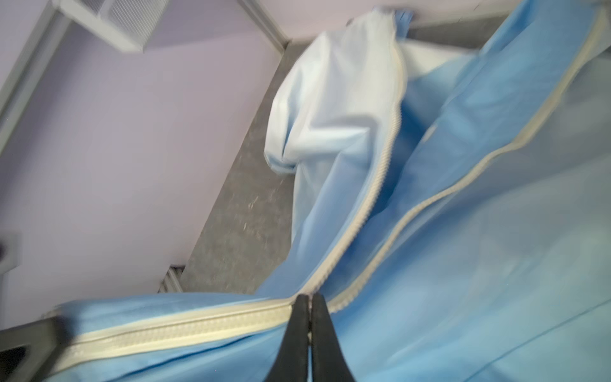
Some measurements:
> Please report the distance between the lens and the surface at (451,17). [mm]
375
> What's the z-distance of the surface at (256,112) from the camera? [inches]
24.8
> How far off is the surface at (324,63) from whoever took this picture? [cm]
32.9
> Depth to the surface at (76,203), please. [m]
0.456
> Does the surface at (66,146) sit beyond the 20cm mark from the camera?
yes
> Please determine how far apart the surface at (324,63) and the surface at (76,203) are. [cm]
57.5
